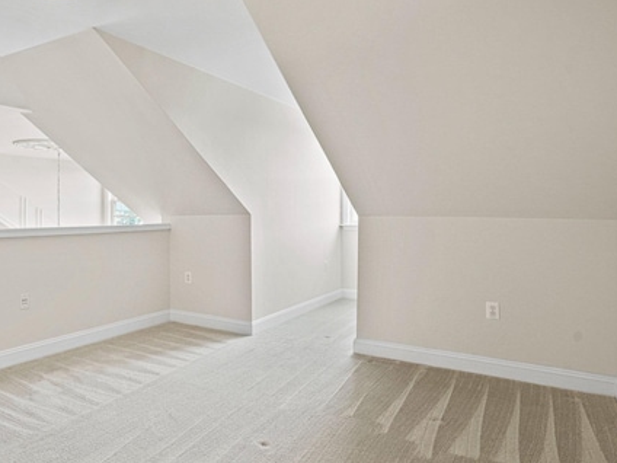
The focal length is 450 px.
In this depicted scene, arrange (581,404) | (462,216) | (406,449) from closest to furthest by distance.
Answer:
(406,449)
(581,404)
(462,216)

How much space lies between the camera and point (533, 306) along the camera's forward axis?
3245mm

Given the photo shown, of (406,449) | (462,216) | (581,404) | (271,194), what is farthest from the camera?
(271,194)

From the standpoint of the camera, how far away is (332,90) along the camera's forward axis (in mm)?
2862

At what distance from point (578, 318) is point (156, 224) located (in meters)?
3.66

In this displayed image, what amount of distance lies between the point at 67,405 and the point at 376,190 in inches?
100

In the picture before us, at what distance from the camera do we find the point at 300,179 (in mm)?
5176

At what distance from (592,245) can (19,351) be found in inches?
162

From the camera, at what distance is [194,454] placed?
216 cm

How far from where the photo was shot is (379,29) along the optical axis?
244cm

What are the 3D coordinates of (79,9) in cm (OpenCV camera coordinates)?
(-138, -134, 259)

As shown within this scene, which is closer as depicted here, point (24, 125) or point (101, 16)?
point (101, 16)

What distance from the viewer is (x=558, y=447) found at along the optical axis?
237 centimetres

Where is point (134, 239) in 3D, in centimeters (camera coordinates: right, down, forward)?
(-171, 8, 429)

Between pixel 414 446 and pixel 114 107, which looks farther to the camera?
pixel 114 107

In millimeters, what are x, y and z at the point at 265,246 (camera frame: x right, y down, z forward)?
(-440, 152, 4504)

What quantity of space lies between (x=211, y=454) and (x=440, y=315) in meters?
2.03

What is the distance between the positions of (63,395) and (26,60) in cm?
251

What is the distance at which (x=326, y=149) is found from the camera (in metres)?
3.33

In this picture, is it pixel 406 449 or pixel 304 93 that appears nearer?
pixel 406 449

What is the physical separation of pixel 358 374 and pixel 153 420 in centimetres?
147

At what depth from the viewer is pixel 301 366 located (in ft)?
11.3

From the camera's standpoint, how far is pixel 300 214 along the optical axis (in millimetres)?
5161
